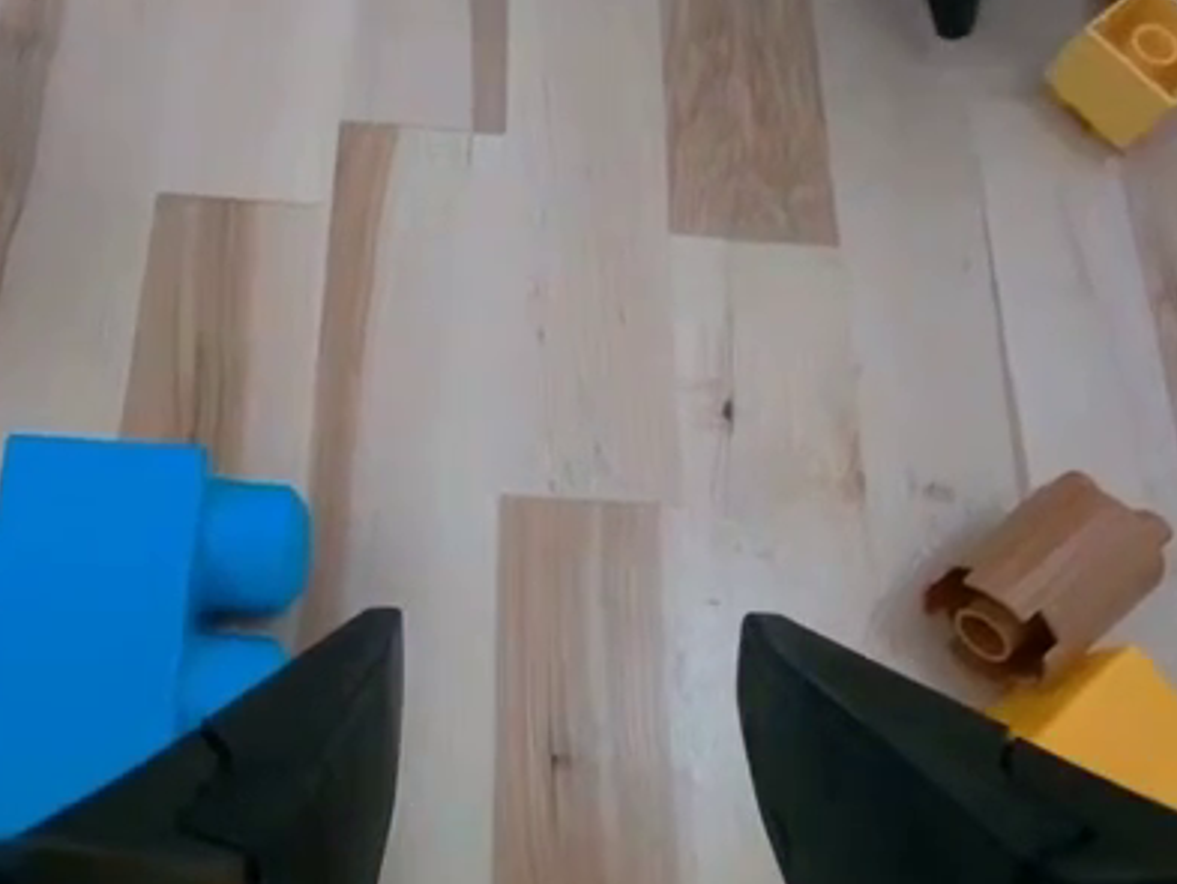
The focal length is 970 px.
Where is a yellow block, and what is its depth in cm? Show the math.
Pixel: (1136, 61)
Edge pixels: (1099, 19), (1176, 107)
Span in pixels = sqrt((1176 - 1099)^2 + (107 - 19)^2) = 117 px
Physical span: about 3.3 cm
Distance = focal length * physical span / span in pixels = 970 * 3.3 / 117 = 27.4 cm
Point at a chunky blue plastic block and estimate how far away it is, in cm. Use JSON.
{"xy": [139, 549], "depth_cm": 18.2}
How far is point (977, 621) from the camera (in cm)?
21.7
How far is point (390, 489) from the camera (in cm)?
22.5
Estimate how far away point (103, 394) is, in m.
0.225
